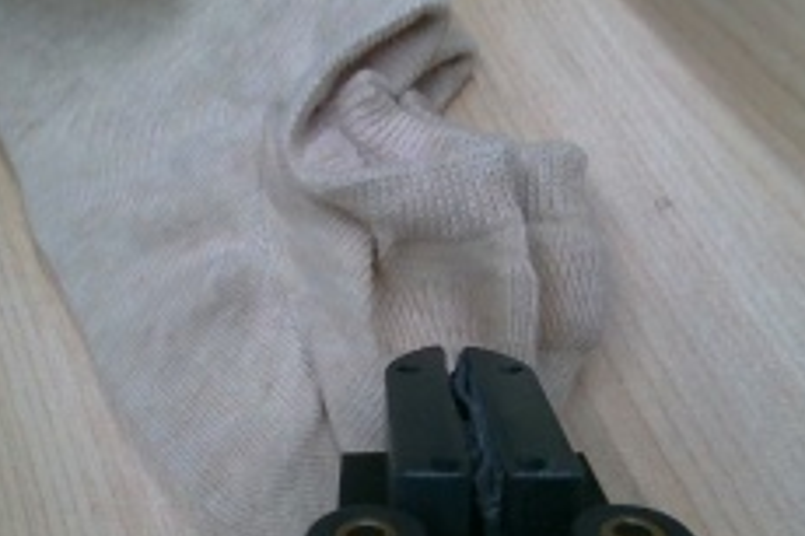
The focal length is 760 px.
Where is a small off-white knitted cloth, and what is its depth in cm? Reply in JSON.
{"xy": [288, 232], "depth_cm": 12.0}
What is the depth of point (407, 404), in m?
0.08
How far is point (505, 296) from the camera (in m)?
0.10
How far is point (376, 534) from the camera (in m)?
0.06
